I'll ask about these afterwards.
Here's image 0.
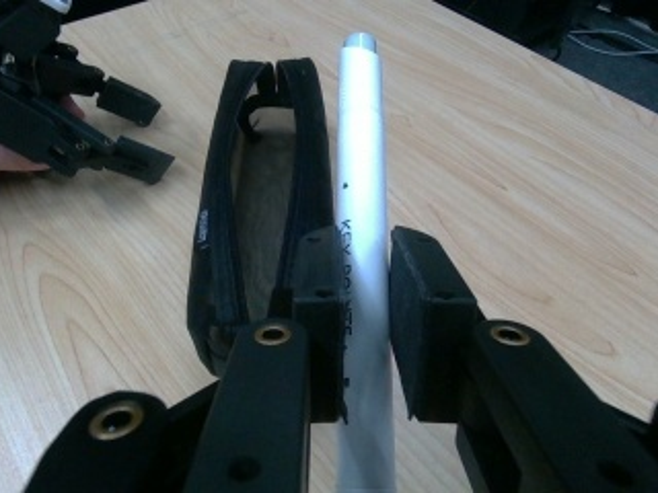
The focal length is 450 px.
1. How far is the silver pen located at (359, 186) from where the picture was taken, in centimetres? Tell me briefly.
10.7 cm, roughly.
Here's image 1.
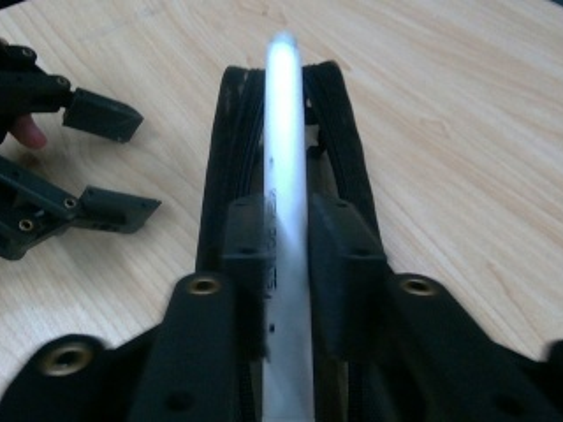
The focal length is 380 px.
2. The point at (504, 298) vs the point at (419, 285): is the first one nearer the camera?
no
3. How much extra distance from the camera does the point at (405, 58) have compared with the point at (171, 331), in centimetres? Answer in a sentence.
The point at (405, 58) sits 23.3 cm further back.
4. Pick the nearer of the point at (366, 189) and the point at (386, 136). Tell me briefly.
The point at (366, 189), by the look of it.
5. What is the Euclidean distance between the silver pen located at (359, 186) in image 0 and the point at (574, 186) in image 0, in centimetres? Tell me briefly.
Somewhere around 29.0 cm.
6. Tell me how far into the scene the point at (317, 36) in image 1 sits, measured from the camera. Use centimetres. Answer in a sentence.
The point at (317, 36) in image 1 sits about 30.2 cm away.
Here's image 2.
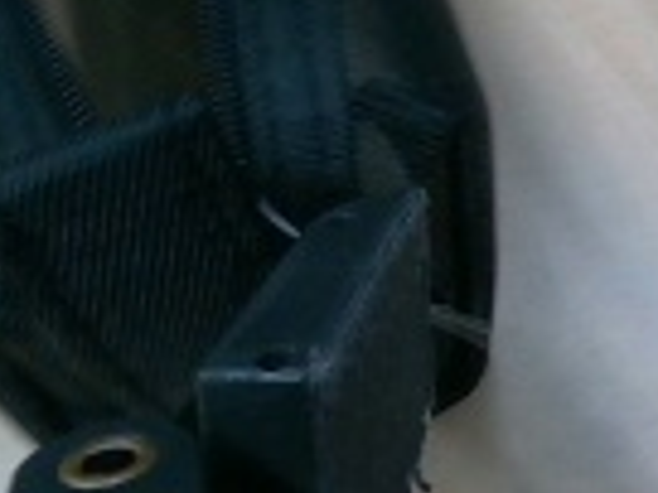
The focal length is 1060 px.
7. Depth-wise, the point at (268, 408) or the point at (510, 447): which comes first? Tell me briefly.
The point at (268, 408), by the look of it.
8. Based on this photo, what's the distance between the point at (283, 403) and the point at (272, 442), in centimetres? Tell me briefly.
Roughly 0.3 cm in a straight line.
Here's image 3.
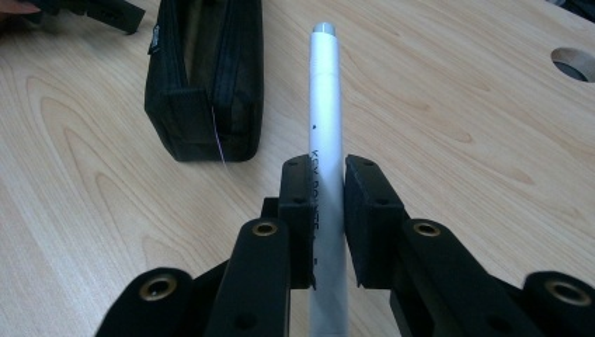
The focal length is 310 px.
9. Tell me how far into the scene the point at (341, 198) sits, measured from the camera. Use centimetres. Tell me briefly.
9.9 cm from the camera.
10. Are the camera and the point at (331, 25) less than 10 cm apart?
no
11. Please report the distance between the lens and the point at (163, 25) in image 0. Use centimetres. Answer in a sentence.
It's roughly 44.1 cm from the lens.
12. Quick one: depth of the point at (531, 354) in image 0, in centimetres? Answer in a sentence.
Its depth is about 6.8 cm.
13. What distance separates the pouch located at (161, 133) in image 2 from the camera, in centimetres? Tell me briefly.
Close to 11.6 cm.
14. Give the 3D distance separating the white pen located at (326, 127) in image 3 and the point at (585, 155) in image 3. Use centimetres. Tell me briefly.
Roughly 25.4 cm.
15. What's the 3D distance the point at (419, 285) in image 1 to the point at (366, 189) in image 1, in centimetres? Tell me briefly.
~8.1 cm
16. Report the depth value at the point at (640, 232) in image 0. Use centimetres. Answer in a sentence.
The depth is 31.1 cm.
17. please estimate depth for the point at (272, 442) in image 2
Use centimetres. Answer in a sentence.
Its depth is about 7.2 cm.
